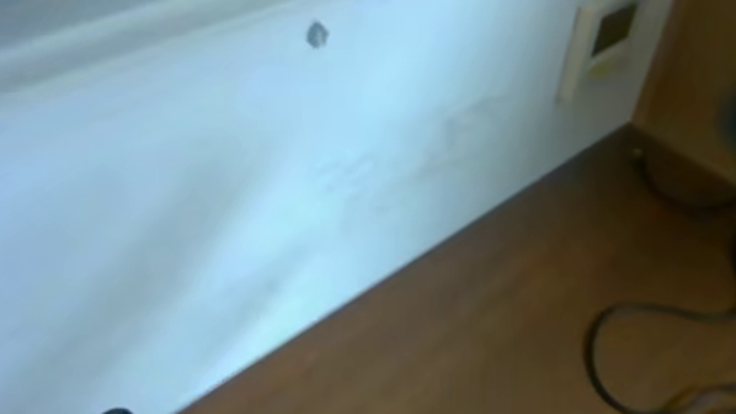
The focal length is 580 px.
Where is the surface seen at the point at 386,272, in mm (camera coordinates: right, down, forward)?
(24, 79, 686)

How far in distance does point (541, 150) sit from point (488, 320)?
0.847ft

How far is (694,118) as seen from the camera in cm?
81.0

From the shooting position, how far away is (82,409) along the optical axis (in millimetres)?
496

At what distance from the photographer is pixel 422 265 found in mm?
704

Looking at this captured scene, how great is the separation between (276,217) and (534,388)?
0.32 m

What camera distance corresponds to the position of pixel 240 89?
0.42 m

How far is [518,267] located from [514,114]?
18.5 cm

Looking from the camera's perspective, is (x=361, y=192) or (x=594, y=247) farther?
(x=594, y=247)

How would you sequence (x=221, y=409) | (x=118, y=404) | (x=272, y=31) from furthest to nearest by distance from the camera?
1. (x=221, y=409)
2. (x=118, y=404)
3. (x=272, y=31)

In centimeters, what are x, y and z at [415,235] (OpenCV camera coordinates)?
(5.7, 3.4, 67.9)

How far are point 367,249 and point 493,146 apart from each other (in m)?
0.20

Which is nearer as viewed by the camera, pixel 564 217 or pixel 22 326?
pixel 22 326

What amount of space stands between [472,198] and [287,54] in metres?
0.35

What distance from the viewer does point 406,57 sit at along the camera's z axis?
506 mm

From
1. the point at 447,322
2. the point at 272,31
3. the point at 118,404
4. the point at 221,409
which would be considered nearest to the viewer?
the point at 272,31

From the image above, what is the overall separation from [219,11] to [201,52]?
0.092 feet

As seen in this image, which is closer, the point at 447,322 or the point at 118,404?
the point at 118,404

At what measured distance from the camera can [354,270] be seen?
25.22 inches

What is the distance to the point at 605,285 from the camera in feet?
2.20

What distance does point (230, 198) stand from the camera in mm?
470

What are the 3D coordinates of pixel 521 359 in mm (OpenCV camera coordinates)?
(167, 166, 604)

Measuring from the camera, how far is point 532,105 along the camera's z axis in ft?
2.24
